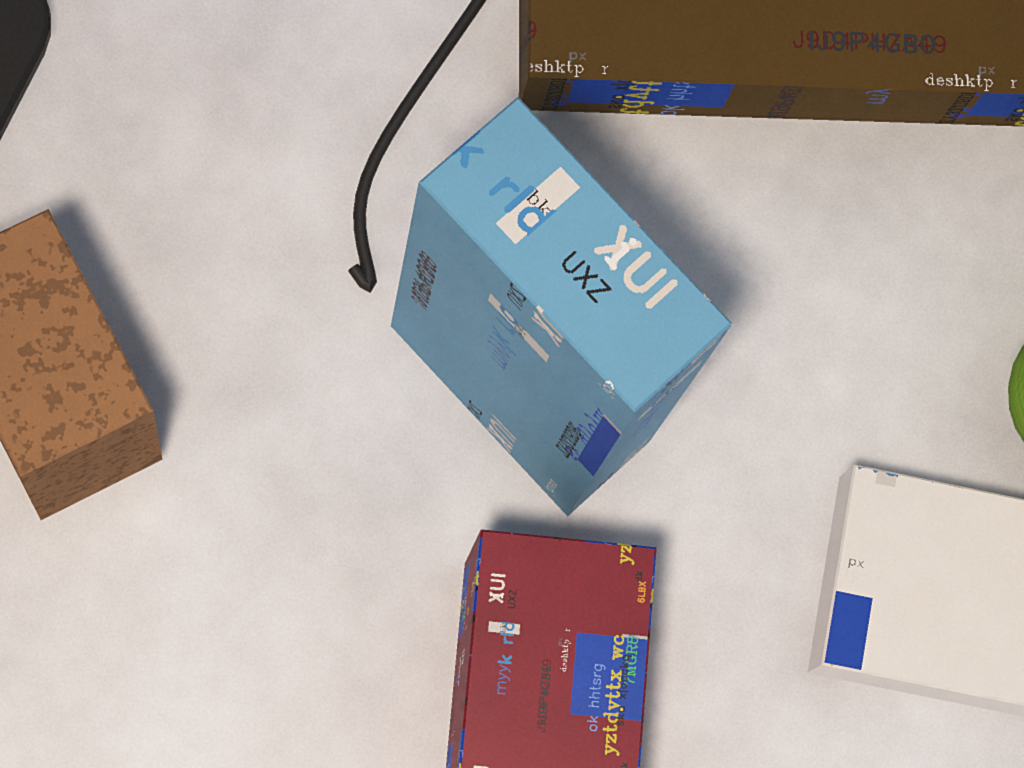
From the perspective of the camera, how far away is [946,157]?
1.006 m

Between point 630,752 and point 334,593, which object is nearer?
point 630,752

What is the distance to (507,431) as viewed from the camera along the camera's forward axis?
942 millimetres

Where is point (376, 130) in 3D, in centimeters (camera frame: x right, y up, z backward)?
(-4.9, 9.3, -98.8)

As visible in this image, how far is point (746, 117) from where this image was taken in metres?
1.001

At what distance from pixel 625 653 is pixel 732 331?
0.155 metres

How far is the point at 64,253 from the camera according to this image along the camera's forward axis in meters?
0.881

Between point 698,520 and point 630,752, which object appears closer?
point 630,752

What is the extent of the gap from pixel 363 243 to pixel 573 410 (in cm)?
15.8

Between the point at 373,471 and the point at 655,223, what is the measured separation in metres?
0.139

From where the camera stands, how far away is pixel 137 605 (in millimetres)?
942

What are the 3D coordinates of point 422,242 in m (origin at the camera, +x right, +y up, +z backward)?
(-0.028, 0.044, -0.847)

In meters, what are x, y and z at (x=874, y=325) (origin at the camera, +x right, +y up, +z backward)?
(0.132, 0.021, -0.989)

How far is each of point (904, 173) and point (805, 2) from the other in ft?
0.254

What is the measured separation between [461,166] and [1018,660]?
0.286 m

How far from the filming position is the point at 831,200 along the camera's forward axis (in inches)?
39.29

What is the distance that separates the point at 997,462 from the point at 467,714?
234mm

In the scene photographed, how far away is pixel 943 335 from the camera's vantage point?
0.990m

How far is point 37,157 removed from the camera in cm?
97.4

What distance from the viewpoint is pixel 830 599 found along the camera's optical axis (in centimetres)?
94.2
